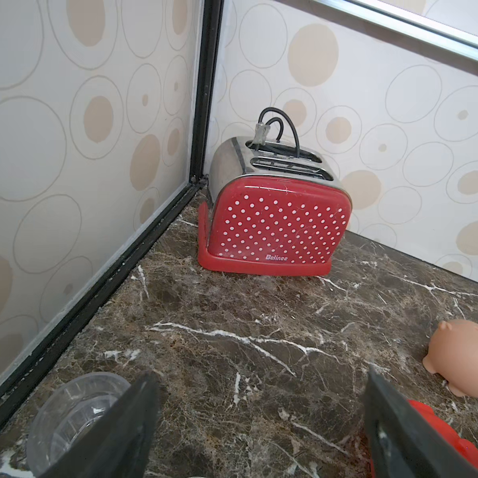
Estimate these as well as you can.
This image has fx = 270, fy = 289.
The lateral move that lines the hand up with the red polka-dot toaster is 3 centimeters right.
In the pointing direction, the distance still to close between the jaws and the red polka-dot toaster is 35 centimeters.
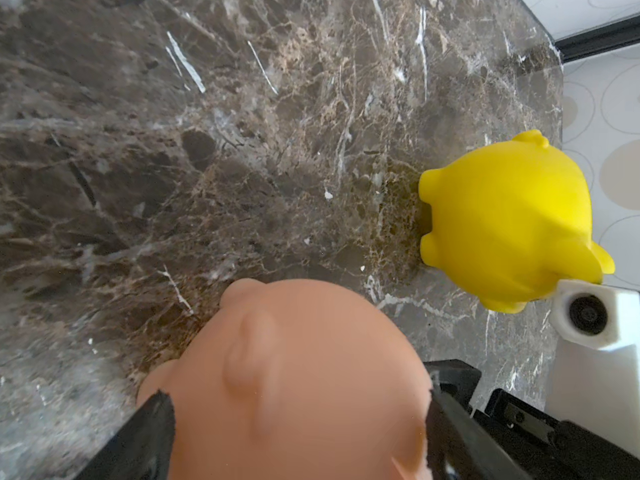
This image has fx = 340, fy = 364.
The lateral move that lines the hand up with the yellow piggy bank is 14 centimeters right.
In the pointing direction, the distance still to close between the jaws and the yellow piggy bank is 13 centimeters.
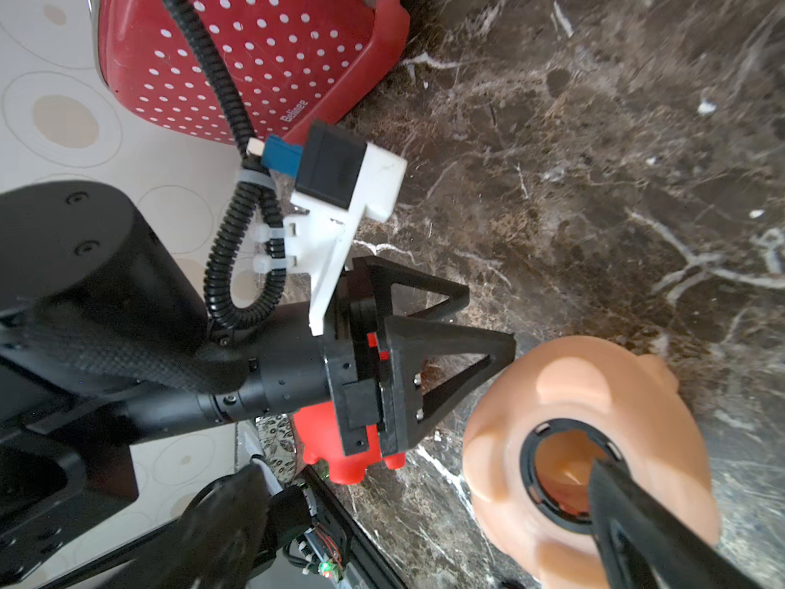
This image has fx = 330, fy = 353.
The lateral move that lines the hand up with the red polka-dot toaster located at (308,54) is 10 centimeters left.
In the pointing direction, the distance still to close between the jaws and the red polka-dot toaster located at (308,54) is 26 centimeters.
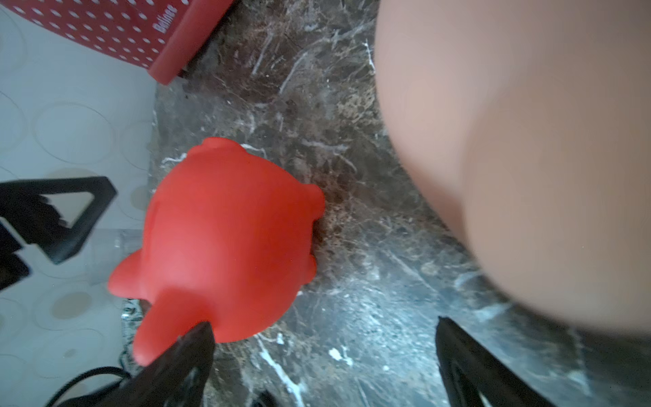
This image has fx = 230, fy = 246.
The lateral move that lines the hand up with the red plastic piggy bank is 5 centimeters left.
